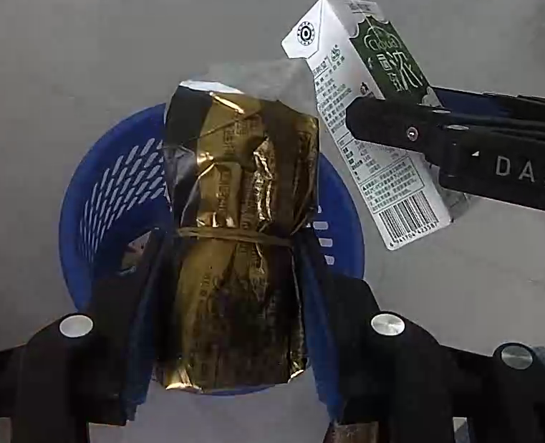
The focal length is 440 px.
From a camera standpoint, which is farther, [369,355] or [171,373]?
[171,373]

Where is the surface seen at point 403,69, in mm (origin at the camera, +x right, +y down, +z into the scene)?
(65, -70, 197)

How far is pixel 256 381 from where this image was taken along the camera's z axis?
0.350 ft

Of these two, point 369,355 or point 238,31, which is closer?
point 369,355

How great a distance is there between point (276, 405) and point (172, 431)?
14.3cm

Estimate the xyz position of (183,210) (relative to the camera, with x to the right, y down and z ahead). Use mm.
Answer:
(-23, -3, 114)

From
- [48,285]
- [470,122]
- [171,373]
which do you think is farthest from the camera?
[48,285]

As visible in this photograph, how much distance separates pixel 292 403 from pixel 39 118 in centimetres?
55.8

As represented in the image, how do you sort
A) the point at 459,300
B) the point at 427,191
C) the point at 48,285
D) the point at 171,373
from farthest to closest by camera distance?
the point at 459,300 → the point at 48,285 → the point at 427,191 → the point at 171,373

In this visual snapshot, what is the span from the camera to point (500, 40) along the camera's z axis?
1.230 metres

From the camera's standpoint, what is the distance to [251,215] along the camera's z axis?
0.115 m

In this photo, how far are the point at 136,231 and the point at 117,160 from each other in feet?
0.447

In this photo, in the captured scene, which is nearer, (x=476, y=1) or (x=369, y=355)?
(x=369, y=355)

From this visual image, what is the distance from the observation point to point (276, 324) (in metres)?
0.111

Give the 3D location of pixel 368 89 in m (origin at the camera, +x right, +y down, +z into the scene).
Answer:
(0.044, -0.058, 0.189)

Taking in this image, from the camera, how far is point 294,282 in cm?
11.4

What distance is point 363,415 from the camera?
7.2 centimetres

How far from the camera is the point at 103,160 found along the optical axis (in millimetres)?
349

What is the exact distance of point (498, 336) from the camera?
2.477 feet

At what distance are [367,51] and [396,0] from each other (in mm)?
1065

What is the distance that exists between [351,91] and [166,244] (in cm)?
12.3

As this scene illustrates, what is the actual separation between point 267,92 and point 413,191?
0.315 feet

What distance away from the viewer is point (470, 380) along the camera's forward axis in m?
0.072
